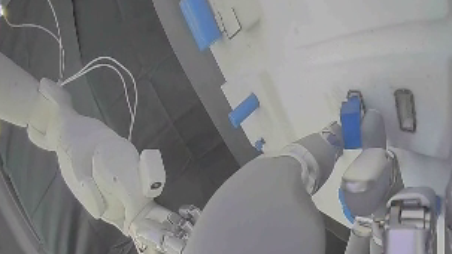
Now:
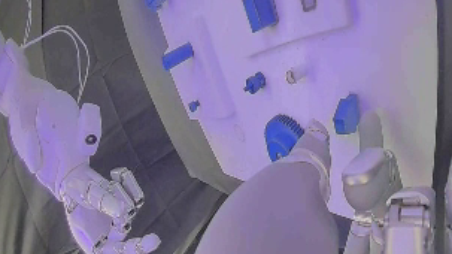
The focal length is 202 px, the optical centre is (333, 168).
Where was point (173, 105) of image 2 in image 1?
[228, 118]
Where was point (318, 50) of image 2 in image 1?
[408, 156]
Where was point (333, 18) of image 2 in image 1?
[431, 149]
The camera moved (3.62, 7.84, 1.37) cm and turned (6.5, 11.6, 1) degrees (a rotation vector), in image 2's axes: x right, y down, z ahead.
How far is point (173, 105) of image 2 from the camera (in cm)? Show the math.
In image 1: (228, 118)
Lens distortion: too large to triangulate
Depth by eye ≈ 39.7 cm
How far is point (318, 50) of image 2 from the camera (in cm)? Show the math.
In image 1: (408, 156)
Lens distortion: too large to triangulate
Depth by eye ≈ 13.9 cm
